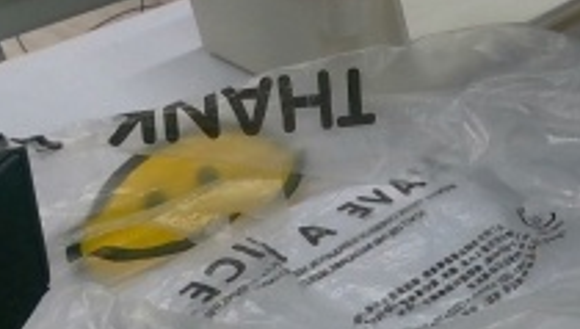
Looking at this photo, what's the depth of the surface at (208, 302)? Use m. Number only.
0.222
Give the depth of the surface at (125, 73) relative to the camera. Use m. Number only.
0.427
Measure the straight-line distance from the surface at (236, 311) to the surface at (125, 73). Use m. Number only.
0.260
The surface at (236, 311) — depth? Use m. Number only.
0.216
